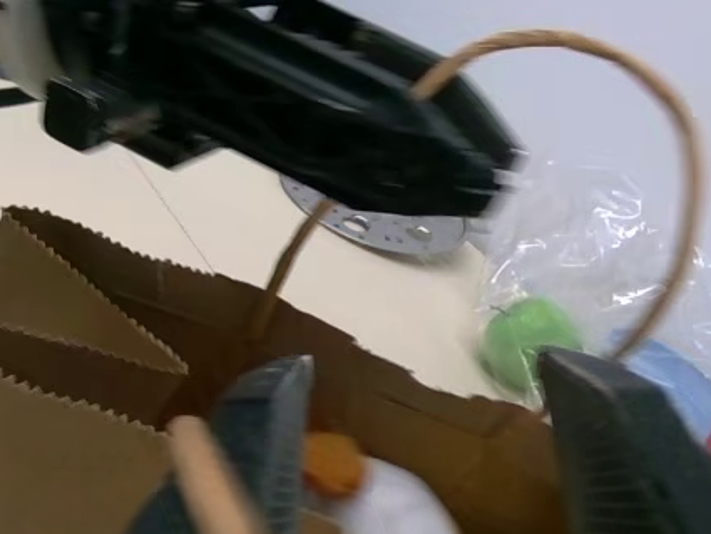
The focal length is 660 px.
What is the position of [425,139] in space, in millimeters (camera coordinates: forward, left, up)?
(123, -13, 23)

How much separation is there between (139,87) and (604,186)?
483mm

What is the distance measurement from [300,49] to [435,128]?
0.032 m

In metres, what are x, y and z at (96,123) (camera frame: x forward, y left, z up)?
(0.134, 0.052, 0.029)

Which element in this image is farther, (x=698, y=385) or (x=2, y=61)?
(x=698, y=385)

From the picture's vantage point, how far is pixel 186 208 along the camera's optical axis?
53.5cm

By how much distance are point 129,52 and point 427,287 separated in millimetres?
500

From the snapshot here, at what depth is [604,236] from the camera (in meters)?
0.538

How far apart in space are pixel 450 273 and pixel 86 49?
546 mm

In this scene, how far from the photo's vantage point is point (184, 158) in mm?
160

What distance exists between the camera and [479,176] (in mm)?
125

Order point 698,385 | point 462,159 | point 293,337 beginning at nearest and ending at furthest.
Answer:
point 462,159 < point 293,337 < point 698,385

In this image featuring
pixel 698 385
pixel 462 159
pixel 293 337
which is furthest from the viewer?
pixel 698 385

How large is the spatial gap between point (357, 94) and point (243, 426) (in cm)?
7.5

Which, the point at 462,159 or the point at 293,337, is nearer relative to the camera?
the point at 462,159

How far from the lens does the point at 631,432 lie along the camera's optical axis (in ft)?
0.231

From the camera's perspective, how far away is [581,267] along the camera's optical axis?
536mm

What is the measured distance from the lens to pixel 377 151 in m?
0.126

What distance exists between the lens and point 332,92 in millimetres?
127

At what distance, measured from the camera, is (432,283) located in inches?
24.96

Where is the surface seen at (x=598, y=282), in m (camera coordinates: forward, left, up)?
(0.528, -0.196, -0.013)

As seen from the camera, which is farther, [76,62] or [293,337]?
[293,337]

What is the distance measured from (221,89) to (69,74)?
4.1 cm
